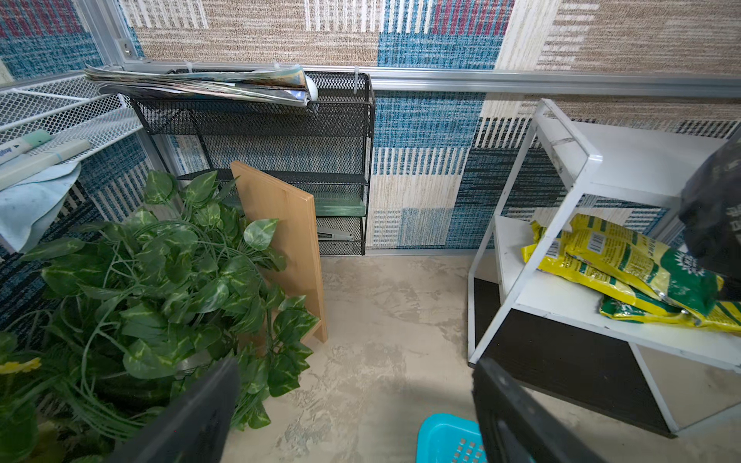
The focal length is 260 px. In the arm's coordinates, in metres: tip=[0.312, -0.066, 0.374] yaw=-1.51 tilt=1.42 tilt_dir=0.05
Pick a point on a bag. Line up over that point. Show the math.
Bag: pixel (649, 266)
Where the gripper would land: below the picture
Error right in the picture ~ 0.369 m
Error up in the picture ~ 0.185 m
Picture right, in the arm's axes = (cos(yaw), sin(yaw)) = (cos(-1.51), sin(-1.51)) = (0.061, -0.998)
Picture up, in the arm's axes = (-sin(yaw), cos(yaw)) = (0.998, 0.061)
Move = error right * picture right + error up * picture up = 0.369 * (0.061, -0.998) + 0.185 * (0.998, 0.061) = (0.207, -0.357) m
New position = tip + move = (0.312, -0.066) + (0.207, -0.357) = (0.519, -0.423) m
Distance to move = sqrt(0.207**2 + (-0.357)**2) = 0.413 m
Lined up before moving (within 0.02 m)? 0.413 >= 0.02, so no
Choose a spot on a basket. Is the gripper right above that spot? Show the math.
Basket: pixel (449, 439)
Where the gripper would land: below the picture
Error right in the picture ~ 0.118 m
Error up in the picture ~ 0.065 m
Picture right, in the arm's axes = (cos(yaw), sin(yaw)) = (cos(-1.51), sin(-1.51)) = (0.061, -0.998)
Picture up, in the arm's axes = (-sin(yaw), cos(yaw)) = (0.998, 0.061)
Move = error right * picture right + error up * picture up = 0.118 * (0.061, -0.998) + 0.065 * (0.998, 0.061) = (0.072, -0.114) m
New position = tip + move = (0.312, -0.066) + (0.072, -0.114) = (0.384, -0.180) m
Distance to move = sqrt(0.072**2 + (-0.114)**2) = 0.135 m
Lined up (within 0.02 m)? 0.135 >= 0.02, so no
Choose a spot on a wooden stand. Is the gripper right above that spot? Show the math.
Wooden stand: pixel (271, 198)
Where the gripper would land: below the picture
Error right in the picture ~ -0.112 m
Error up in the picture ~ 0.256 m
Picture right, in the arm's axes = (cos(yaw), sin(yaw)) = (cos(-1.51), sin(-1.51)) = (0.061, -0.998)
Picture up, in the arm's axes = (-sin(yaw), cos(yaw)) = (0.998, 0.061)
Move = error right * picture right + error up * picture up = -0.112 * (0.061, -0.998) + 0.256 * (0.998, 0.061) = (0.249, 0.127) m
New position = tip + move = (0.312, -0.066) + (0.249, 0.127) = (0.561, 0.061) m
Distance to move = sqrt(0.249**2 + 0.127**2) = 0.280 m
Lined up (within 0.02 m)? 0.280 >= 0.02, so no
